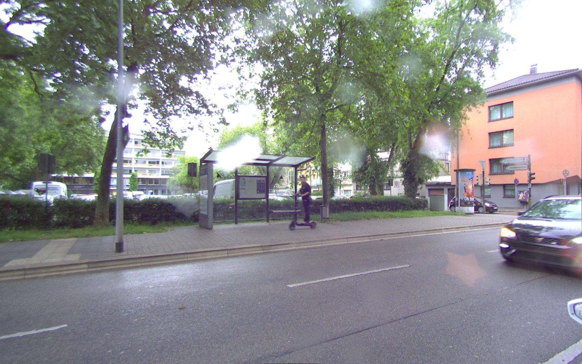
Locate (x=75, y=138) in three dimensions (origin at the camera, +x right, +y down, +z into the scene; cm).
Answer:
(-3321, -667, 4545)

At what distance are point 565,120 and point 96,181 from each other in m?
36.2

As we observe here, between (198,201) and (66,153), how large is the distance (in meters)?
45.8

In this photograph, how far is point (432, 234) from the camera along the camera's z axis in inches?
426

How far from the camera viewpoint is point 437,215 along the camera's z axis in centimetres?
1635

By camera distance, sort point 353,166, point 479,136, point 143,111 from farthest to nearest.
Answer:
point 479,136
point 353,166
point 143,111

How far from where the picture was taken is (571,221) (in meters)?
5.67

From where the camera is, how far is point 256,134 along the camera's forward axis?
41.9 m

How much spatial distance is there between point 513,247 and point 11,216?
15435 millimetres

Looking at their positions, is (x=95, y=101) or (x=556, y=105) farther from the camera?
(x=556, y=105)

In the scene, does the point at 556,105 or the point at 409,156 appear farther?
the point at 556,105

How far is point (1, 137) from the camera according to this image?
20.1 metres

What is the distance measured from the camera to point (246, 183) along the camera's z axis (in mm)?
13123

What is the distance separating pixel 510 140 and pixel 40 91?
134 ft

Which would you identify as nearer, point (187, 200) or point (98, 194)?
point (98, 194)

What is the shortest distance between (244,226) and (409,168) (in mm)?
14621

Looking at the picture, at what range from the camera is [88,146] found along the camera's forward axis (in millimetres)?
47501

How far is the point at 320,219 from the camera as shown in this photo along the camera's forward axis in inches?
451

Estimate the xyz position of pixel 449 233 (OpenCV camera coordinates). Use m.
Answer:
(5.71, 1.73, 10.92)

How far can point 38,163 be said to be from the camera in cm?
1177

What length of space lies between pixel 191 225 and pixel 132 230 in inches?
82.3

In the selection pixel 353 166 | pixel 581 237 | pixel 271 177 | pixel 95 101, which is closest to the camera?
pixel 581 237

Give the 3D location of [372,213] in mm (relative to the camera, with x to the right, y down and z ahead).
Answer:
(4098, 1453, 15529)
